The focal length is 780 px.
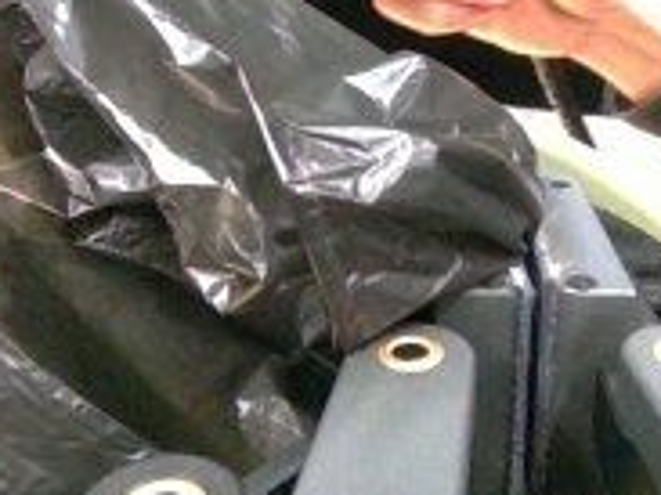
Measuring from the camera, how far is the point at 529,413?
0.091 meters

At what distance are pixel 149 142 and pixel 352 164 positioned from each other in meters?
0.023

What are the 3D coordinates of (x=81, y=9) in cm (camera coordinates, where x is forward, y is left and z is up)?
(9.2, 2.9, 2.8)

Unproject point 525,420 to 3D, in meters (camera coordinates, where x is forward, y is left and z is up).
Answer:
(0.091, -0.023, -0.020)

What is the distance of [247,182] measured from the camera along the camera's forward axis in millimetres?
89

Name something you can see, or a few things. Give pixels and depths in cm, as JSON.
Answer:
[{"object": "bag", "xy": [207, 157], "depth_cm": 8.8}]

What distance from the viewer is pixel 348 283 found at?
8.6 cm

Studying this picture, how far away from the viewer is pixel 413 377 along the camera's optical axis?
77 mm

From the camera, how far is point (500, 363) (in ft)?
0.291

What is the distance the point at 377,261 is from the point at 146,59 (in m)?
0.035

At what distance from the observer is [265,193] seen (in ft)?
0.290

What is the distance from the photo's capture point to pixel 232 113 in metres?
0.088

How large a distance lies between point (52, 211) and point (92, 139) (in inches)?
0.40

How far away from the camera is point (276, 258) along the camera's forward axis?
89 millimetres
